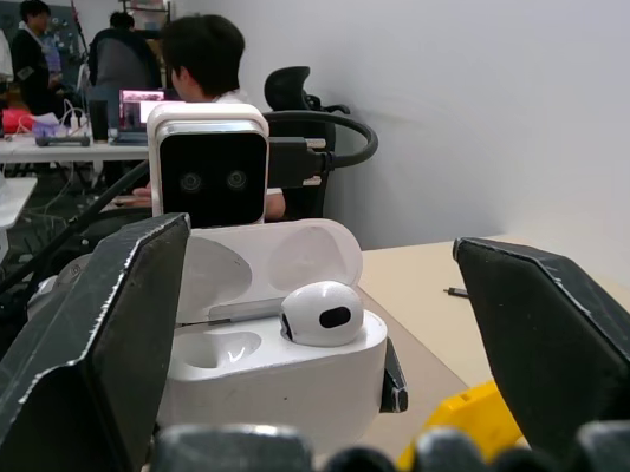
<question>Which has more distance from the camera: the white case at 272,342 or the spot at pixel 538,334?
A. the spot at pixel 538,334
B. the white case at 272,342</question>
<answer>B. the white case at 272,342</answer>
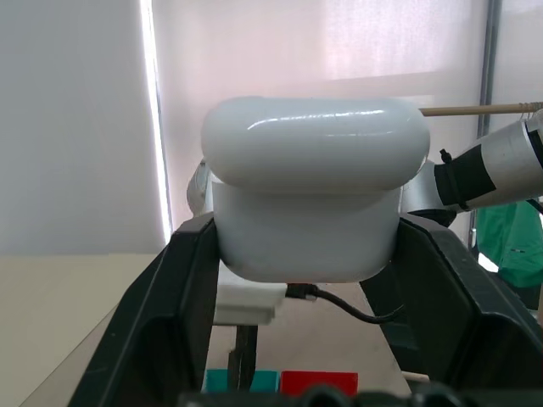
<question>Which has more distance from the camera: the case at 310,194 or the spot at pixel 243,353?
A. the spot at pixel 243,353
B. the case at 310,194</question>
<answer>A. the spot at pixel 243,353</answer>
